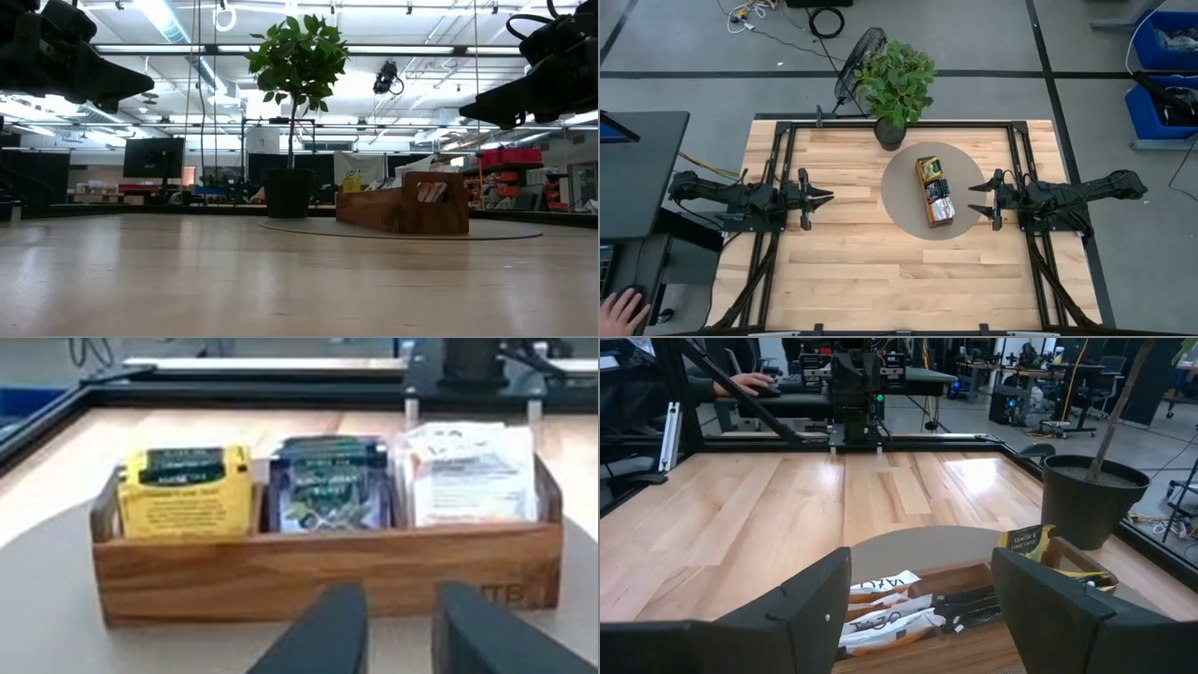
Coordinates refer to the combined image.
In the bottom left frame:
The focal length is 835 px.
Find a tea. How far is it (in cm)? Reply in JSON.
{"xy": [183, 490], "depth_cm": 42.4}
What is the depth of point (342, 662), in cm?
8.0
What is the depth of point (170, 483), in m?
0.426
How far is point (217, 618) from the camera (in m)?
0.442
